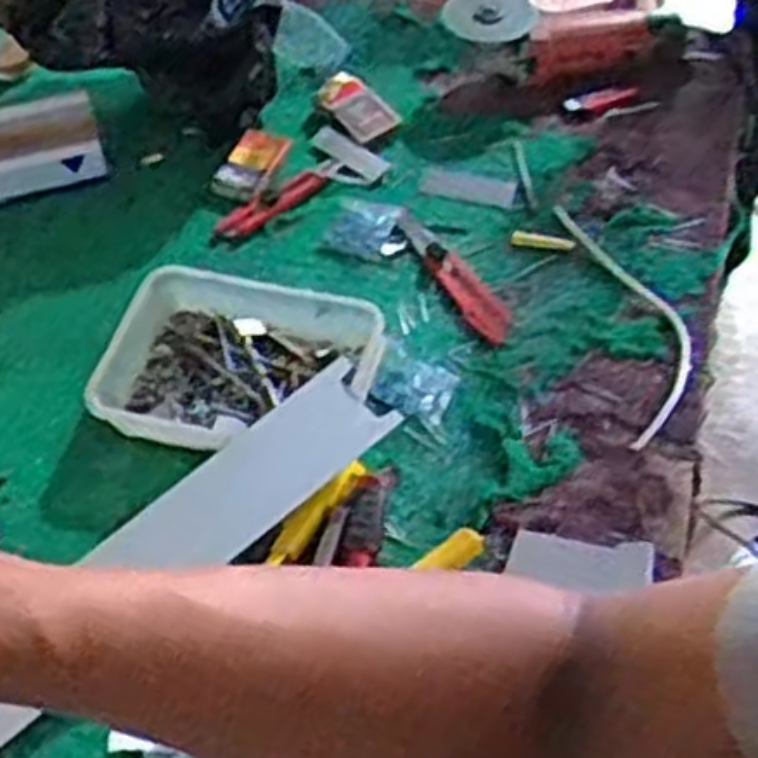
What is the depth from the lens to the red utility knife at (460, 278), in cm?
116.8
